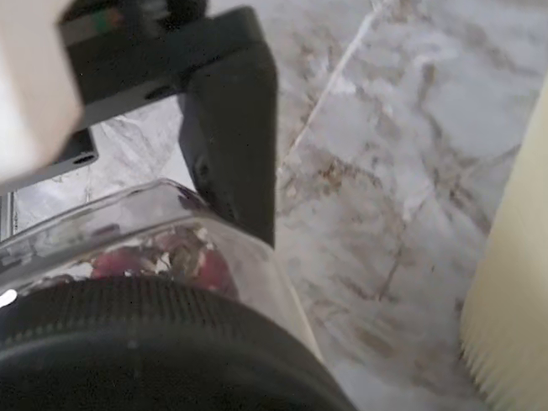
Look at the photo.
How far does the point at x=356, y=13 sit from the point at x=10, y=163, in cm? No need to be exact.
49 centimetres
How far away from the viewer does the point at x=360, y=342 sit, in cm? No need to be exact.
37 centimetres
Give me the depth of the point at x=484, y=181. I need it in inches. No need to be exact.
17 inches
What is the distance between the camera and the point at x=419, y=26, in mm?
503 millimetres
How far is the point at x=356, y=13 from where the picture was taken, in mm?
516 millimetres
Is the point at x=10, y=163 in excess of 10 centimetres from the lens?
no
